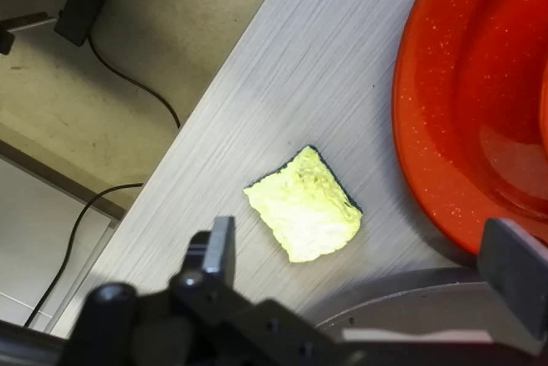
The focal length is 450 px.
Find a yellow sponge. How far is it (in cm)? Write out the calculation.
Location: (298, 198)
Edge pixels: (279, 170), (335, 250)
Apparent size = sqrt((335 - 279)^2 + (250 - 170)^2) = 98 px
Actual size ≈ 6.3 cm
Depth = focal length * actual size / apparent size = 450 * 6.3 / 98 = 28.9 cm
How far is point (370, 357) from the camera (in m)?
0.089
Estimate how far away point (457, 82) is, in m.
0.255
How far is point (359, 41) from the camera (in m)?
0.254
